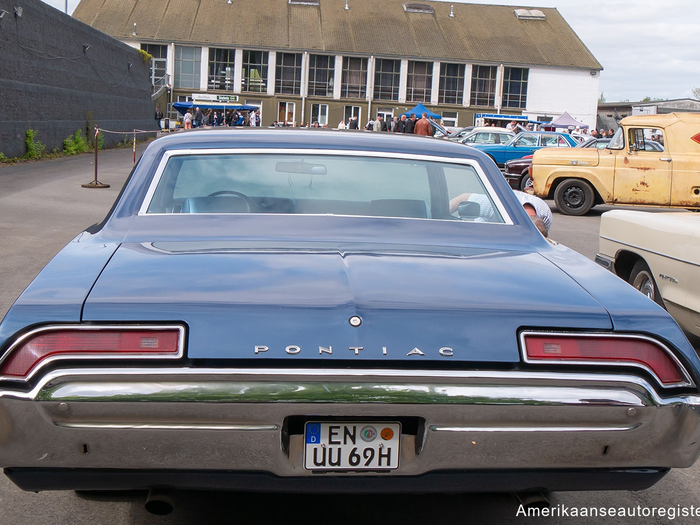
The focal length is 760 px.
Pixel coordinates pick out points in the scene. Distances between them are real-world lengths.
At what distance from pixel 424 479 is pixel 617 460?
597 millimetres

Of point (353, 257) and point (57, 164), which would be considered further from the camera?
point (57, 164)

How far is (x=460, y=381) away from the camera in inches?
87.3

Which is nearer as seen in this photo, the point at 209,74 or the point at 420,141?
the point at 420,141

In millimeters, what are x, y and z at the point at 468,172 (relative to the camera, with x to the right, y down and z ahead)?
(551, -420, 3557)

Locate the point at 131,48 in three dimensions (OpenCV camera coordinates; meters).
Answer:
(-10.07, -9.85, 34.95)

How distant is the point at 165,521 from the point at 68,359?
107 centimetres

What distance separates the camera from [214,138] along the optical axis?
349cm

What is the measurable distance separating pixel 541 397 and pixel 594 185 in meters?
14.0

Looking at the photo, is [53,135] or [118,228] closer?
[118,228]

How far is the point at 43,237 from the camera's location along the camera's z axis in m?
9.77

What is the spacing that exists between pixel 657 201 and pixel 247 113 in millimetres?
44303

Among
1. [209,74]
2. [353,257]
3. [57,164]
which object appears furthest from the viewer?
[209,74]

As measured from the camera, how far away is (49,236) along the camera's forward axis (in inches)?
387

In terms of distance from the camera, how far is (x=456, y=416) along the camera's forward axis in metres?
2.22

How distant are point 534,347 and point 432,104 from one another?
62.9 metres

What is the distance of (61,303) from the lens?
88.0 inches

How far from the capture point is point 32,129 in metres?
20.6

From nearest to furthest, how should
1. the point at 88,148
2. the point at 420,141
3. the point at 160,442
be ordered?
1. the point at 160,442
2. the point at 420,141
3. the point at 88,148

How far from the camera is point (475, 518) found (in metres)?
3.03

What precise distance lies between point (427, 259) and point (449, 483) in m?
0.83

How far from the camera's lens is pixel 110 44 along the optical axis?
98.9 feet

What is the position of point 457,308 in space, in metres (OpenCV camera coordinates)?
(0.32, 0.14, 2.29)
